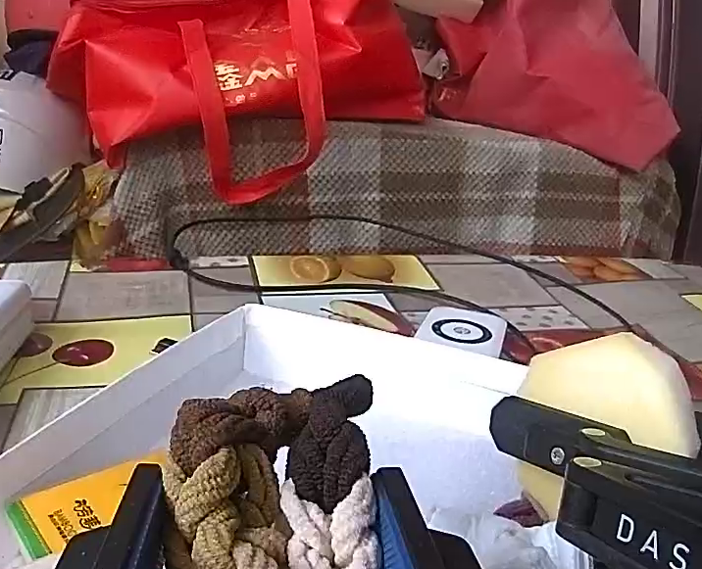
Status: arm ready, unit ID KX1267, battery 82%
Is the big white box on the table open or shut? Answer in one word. Open
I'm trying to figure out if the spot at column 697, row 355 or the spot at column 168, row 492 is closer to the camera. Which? The spot at column 168, row 492
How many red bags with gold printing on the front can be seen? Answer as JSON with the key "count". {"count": 1}
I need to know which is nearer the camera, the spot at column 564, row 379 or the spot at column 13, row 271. The spot at column 564, row 379
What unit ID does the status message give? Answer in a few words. KX1267
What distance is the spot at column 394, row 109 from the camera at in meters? About 0.690 meters
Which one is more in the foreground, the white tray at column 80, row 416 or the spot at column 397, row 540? The spot at column 397, row 540
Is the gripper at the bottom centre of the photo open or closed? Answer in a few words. Partly open, around braided rope
